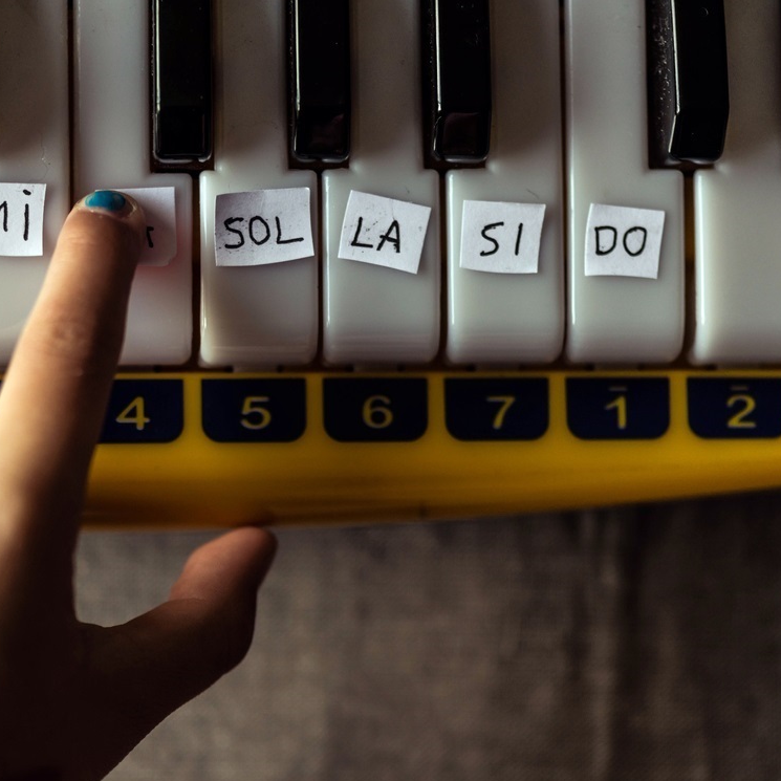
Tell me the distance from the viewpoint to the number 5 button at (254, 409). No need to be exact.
About 190 millimeters from the camera.

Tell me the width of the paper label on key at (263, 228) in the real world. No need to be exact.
Close to 16 millimeters.

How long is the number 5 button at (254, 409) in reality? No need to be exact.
I make the number 5 button at (254, 409) about 18 millimeters.

